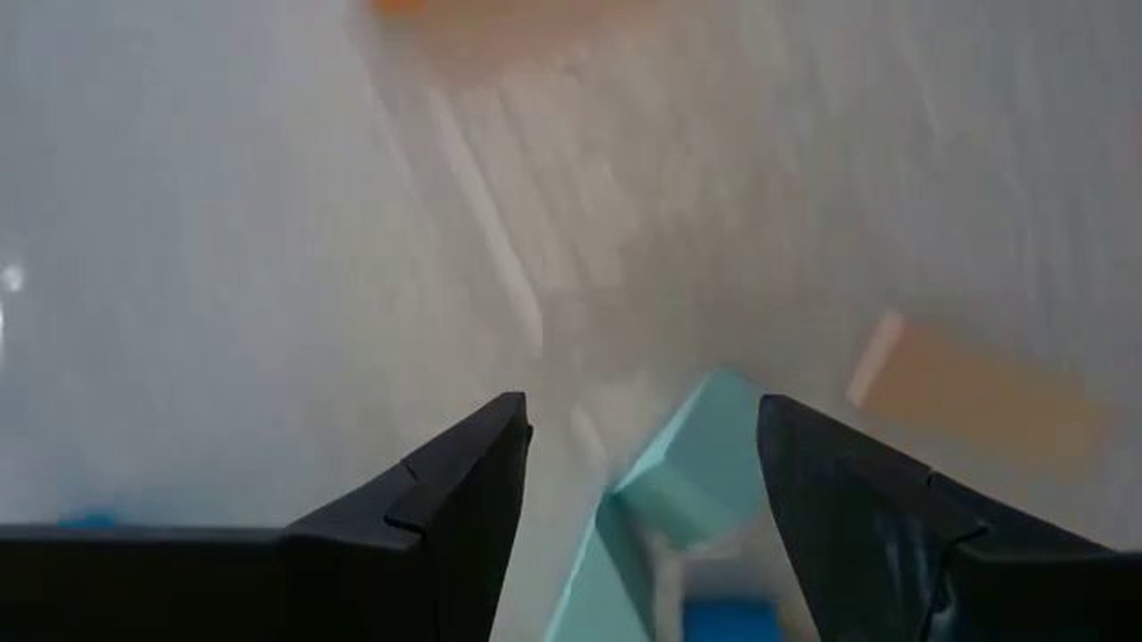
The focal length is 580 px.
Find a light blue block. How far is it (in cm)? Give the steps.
Location: (691, 491)
Edges: (665, 427), (763, 505)
Size in pixels = √((763 - 665)² + (505 - 427)²) = 125 px
True size ≈ 3.9 cm
Distance = focal length · true size / size in pixels = 580 · 3.9 / 125 = 18.1 cm
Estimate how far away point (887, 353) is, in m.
0.179
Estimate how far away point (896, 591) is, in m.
0.066
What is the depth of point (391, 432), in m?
0.212
